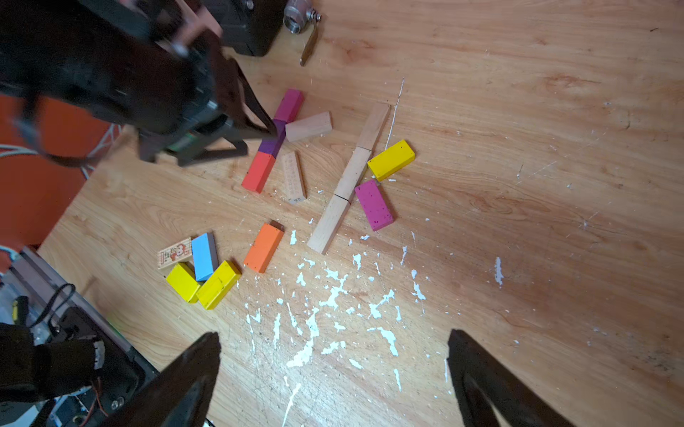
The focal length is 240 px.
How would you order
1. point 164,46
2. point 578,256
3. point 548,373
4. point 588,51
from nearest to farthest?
point 164,46
point 548,373
point 578,256
point 588,51

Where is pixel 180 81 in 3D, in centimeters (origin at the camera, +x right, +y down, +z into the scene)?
(-12.1, -9.2, 18.7)

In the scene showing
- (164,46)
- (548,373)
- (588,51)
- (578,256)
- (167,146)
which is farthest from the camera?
(588,51)

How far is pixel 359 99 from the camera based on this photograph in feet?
1.292

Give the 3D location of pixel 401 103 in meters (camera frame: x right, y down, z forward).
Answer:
(0.104, -0.151, 0.372)

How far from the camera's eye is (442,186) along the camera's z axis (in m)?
0.315

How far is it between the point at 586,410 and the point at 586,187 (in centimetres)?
21.1

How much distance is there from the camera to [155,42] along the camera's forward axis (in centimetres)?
17.6

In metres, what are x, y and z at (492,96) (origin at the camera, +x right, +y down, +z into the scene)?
(0.224, -0.147, 0.339)

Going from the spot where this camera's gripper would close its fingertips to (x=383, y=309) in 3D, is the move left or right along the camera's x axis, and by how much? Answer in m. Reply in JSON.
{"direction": "right", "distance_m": 0.058}

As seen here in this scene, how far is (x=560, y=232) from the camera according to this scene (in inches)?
10.53

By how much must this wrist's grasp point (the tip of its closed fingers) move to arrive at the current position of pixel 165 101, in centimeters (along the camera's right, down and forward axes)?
(-13.0, -12.6, 8.6)

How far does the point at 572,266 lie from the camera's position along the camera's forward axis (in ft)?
0.837

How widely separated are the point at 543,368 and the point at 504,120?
0.273m

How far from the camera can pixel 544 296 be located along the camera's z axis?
9.95 inches

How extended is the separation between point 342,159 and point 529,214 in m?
0.246

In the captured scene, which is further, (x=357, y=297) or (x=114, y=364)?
(x=114, y=364)

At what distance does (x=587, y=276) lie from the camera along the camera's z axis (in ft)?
0.819

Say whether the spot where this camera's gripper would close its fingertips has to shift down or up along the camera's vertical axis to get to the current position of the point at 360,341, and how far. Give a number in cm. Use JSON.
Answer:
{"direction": "down", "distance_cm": 9.6}

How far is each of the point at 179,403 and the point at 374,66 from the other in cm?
45.3

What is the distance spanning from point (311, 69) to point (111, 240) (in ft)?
1.509

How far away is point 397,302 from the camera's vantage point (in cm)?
28.5

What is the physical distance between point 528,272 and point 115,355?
55.0cm

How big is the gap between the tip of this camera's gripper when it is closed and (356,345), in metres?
0.213

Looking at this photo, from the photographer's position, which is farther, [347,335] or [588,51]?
[588,51]

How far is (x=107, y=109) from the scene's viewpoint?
15.9cm
